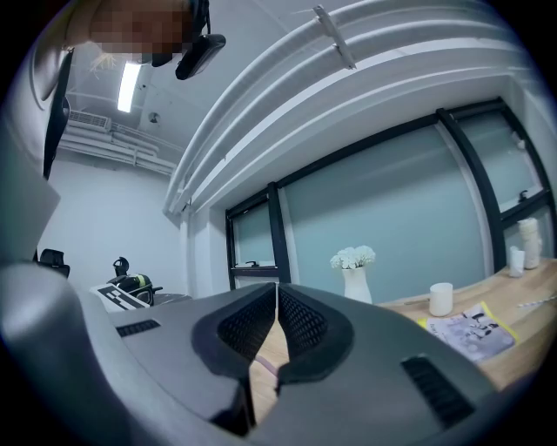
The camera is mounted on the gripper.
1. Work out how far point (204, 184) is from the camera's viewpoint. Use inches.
~61.1 in.
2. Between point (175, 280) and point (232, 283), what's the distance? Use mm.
~1141 mm.
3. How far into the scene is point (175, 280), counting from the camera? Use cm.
~174.7 cm.
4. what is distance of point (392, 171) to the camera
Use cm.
~72.9 cm.
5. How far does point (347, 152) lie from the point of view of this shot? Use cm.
~91.6 cm.
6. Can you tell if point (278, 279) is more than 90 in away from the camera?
Nope.
